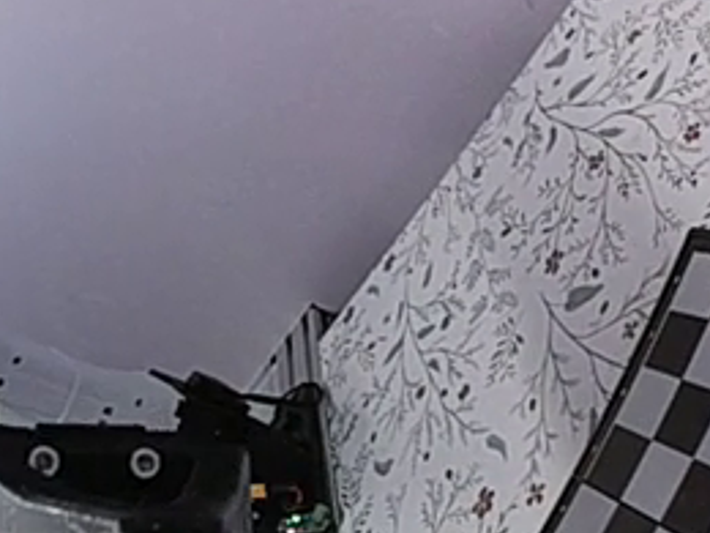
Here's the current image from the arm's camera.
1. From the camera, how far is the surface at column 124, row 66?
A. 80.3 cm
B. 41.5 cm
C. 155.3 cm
A
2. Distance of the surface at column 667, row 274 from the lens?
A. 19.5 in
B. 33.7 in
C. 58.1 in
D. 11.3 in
A
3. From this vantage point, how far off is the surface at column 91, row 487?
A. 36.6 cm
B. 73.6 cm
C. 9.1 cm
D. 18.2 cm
D
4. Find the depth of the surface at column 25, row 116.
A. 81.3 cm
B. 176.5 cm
A
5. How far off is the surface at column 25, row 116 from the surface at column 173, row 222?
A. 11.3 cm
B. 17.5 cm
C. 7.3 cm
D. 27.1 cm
B
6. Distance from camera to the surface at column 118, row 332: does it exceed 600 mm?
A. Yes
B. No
A
